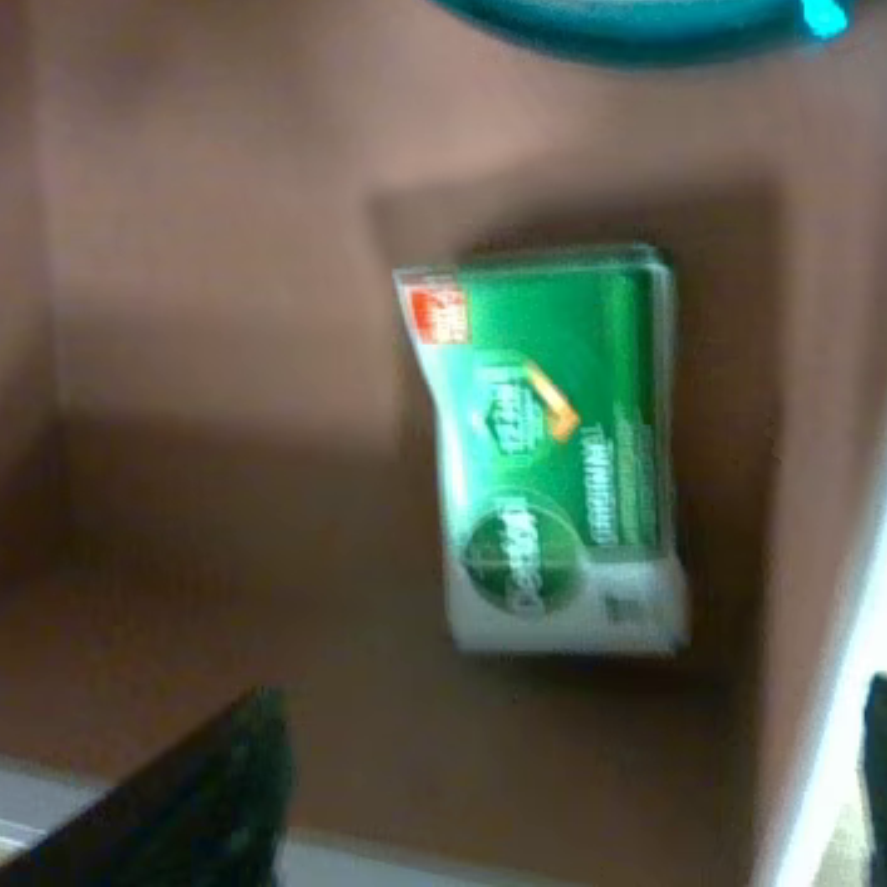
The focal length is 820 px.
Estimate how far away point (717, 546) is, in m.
0.202
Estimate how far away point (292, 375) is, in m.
0.208
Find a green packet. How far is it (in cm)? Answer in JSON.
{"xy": [538, 325], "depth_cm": 16.5}
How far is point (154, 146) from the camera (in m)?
0.195
